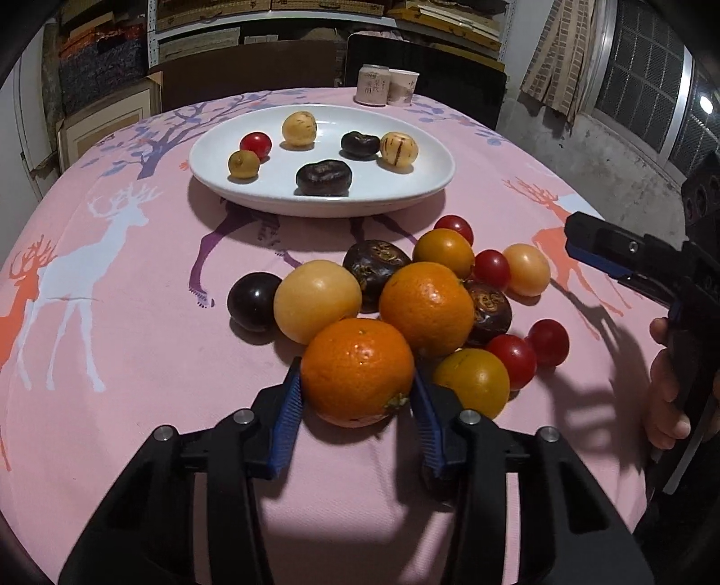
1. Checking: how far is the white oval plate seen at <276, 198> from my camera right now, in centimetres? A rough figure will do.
15 centimetres
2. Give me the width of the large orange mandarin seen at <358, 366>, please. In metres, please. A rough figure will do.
0.04 metres
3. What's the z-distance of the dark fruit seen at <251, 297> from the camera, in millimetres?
125 millimetres
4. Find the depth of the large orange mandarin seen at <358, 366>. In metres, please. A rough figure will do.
0.09 metres
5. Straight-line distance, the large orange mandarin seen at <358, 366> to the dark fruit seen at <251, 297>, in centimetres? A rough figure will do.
6 centimetres
